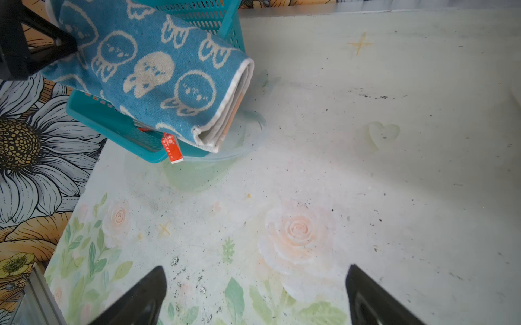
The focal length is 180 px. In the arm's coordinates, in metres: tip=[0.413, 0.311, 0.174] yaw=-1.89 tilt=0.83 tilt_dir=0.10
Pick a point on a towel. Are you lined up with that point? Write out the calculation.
Towel: pixel (172, 76)
Spot straight below the gripper: (306, 244)
Offset right in the image: about -0.137 m
Offset up in the image: about 0.199 m
Image right, in the arm's axes = (cos(yaw), sin(yaw)) = (cos(-1.89), sin(-1.89)) = (-0.314, -0.949)
Image up, in the arm's axes = (-sin(yaw), cos(yaw)) = (0.949, -0.314)
Move = offset right * image right + offset up * image up = -0.137 * (-0.314, -0.949) + 0.199 * (0.949, -0.314) = (0.232, 0.068) m
New position = tip + move = (0.413, 0.311) + (0.232, 0.068) = (0.645, 0.379) m
Distance to move = sqrt(0.232^2 + 0.068^2) = 0.242 m
Lined up (within 0.02 m)? 0.242 >= 0.02, so no
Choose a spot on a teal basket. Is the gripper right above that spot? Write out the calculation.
Teal basket: pixel (214, 16)
Spot straight below the gripper: (306, 244)
Offset right in the image: about -0.111 m
Offset up in the image: about 0.337 m
Image right, in the arm's axes = (cos(yaw), sin(yaw)) = (cos(-1.89), sin(-1.89)) = (-0.314, -0.949)
Image up, in the arm's axes = (-sin(yaw), cos(yaw)) = (0.949, -0.314)
Move = offset right * image right + offset up * image up = -0.111 * (-0.314, -0.949) + 0.337 * (0.949, -0.314) = (0.355, 0.000) m
New position = tip + move = (0.413, 0.311) + (0.355, 0.000) = (0.768, 0.311) m
Distance to move = sqrt(0.355^2 + 0.000^2) = 0.355 m
Lined up (within 0.02 m)? 0.355 >= 0.02, so no
